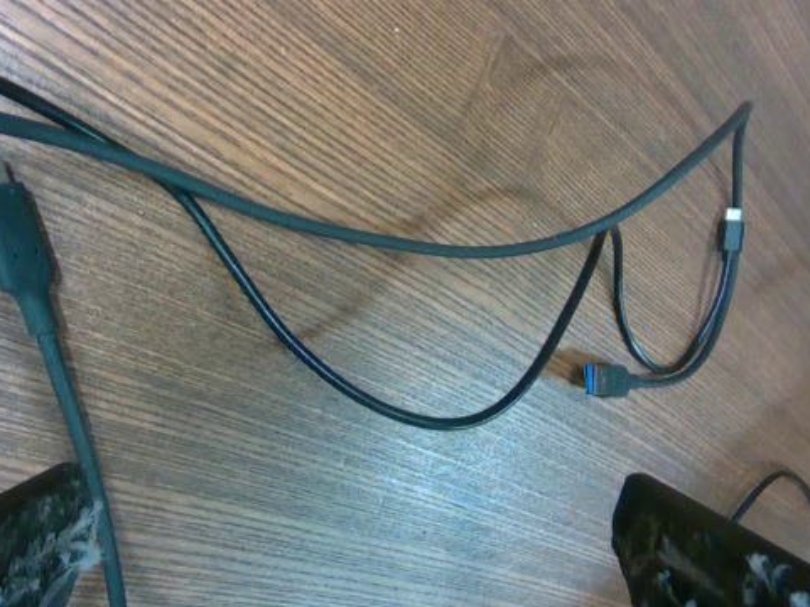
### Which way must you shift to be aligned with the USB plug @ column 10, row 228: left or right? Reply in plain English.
The answer is left.

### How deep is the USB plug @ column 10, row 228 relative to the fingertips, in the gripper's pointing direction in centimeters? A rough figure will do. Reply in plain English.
5 centimeters ahead.

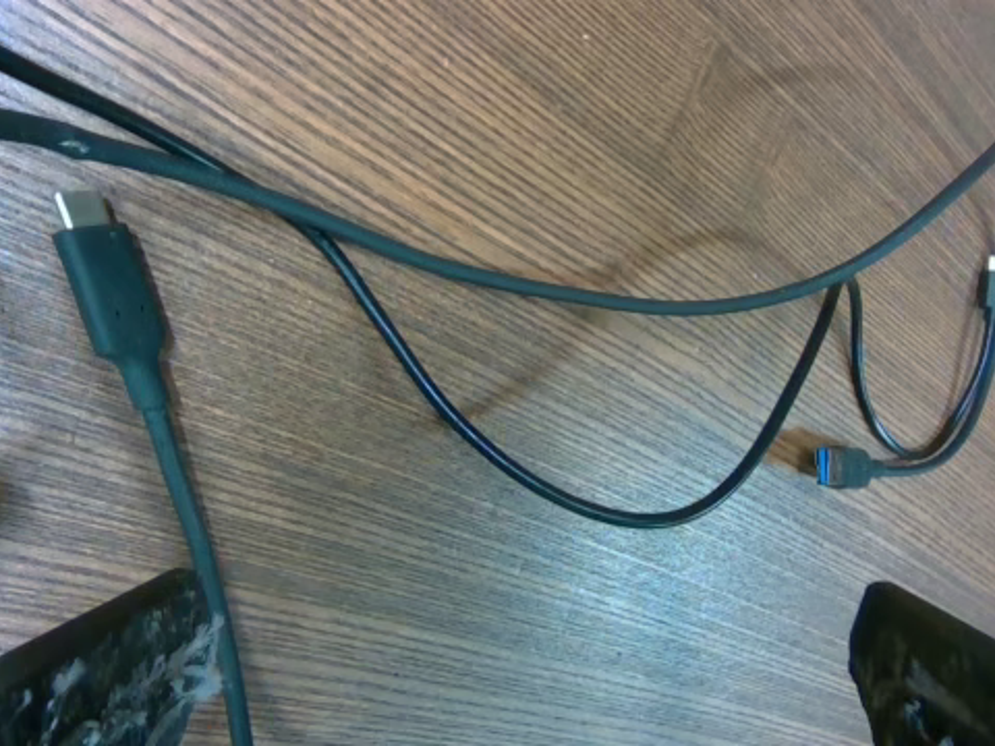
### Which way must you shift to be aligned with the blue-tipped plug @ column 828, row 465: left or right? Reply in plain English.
The answer is right.

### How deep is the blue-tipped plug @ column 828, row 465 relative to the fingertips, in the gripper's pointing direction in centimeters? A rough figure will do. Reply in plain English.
12 centimeters ahead.

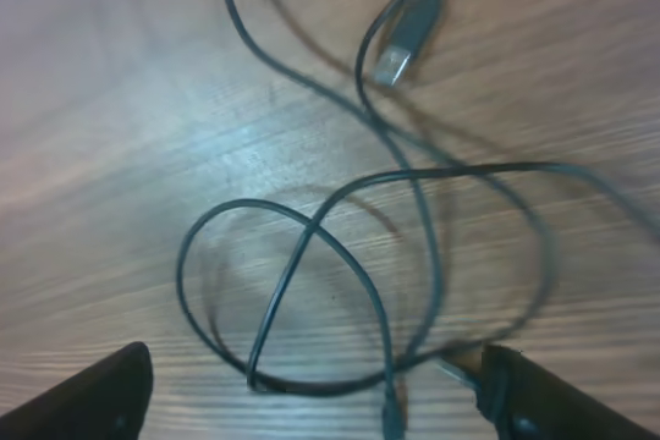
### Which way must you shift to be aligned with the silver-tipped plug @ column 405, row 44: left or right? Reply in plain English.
The answer is right.

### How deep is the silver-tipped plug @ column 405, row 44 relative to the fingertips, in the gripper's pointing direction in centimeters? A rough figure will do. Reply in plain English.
13 centimeters ahead.

